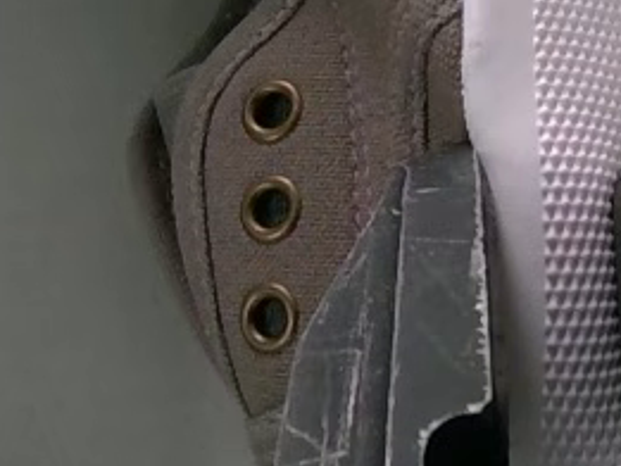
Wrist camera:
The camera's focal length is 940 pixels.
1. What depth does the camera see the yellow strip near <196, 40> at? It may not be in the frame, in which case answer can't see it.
can't see it
2. Let me know the depth of the grey shoe near <336, 27>. It may not be in the frame, in which case answer can't see it.
117 millimetres
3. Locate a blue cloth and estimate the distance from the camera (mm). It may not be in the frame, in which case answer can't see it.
can't see it
